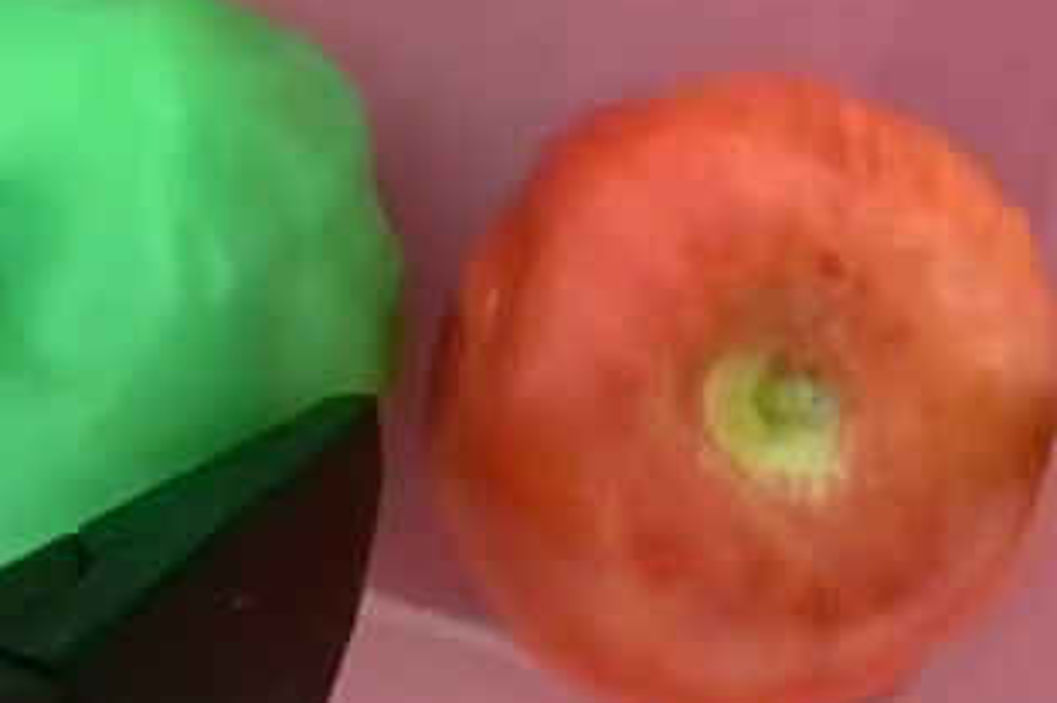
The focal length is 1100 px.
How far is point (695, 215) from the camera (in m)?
0.101
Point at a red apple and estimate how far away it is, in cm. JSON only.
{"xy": [742, 392], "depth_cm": 10.0}
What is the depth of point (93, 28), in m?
0.101
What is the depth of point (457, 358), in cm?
11.1
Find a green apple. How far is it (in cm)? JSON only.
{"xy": [15, 256], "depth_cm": 9.6}
